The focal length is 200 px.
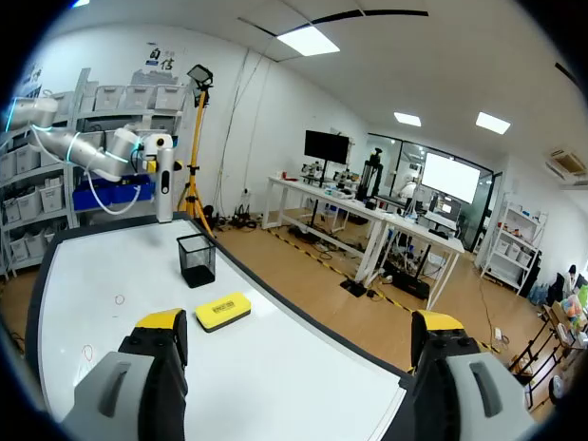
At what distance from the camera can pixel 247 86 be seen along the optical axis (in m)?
2.402

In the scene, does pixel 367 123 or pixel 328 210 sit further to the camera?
pixel 367 123

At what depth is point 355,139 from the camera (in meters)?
4.904

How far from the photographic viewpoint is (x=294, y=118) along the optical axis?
3.246 metres

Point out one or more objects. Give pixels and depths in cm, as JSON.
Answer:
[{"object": "eraser", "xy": [223, 311], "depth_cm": 32.9}]

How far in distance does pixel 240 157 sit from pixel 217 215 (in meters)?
0.907

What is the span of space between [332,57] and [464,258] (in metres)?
4.665

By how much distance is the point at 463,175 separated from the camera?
138.6 cm

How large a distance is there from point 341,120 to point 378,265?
3.557m

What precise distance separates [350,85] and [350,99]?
0.727 m

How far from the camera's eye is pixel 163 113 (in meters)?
1.316

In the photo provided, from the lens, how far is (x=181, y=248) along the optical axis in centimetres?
37.6

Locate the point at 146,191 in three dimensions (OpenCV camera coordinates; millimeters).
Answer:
(-1392, -285, 1508)

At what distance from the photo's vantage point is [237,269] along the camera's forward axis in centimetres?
51.1

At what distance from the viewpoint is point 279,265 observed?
2018mm

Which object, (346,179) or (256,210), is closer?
(346,179)

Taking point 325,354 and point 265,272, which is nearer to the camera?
point 325,354

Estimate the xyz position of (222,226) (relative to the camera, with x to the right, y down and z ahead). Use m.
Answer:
(-0.982, 0.080, 2.642)
